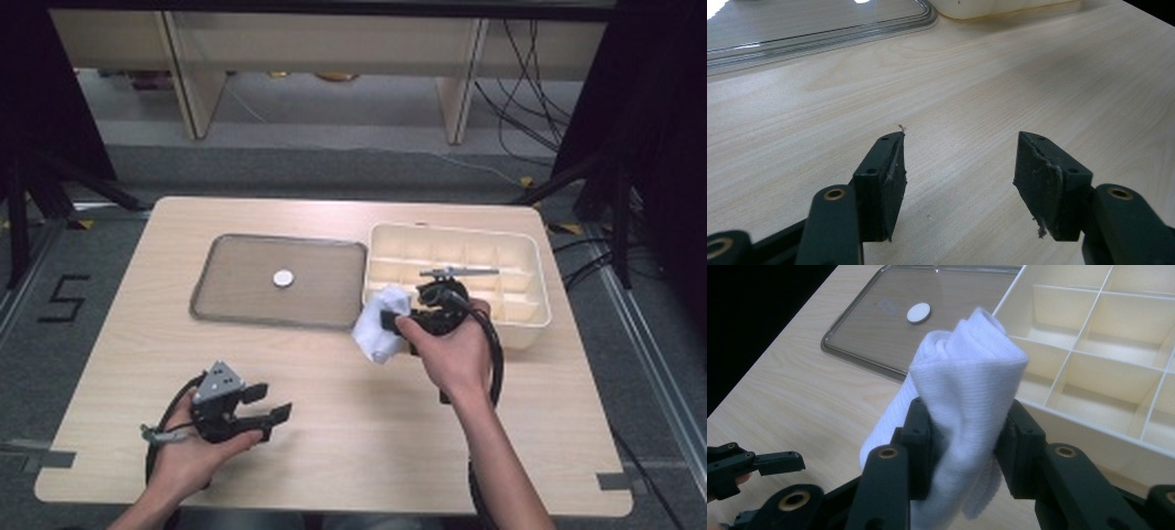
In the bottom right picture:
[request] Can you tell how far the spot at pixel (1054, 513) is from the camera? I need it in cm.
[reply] 6.3 cm.
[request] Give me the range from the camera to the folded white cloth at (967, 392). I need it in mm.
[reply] 74 mm.
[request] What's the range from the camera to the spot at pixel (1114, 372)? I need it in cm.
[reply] 17.6 cm.
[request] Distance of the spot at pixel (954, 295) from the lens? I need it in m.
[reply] 0.327 m.
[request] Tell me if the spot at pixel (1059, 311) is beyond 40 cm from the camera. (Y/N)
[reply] N.
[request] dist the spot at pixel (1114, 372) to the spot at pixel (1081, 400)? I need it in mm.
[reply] 39 mm.
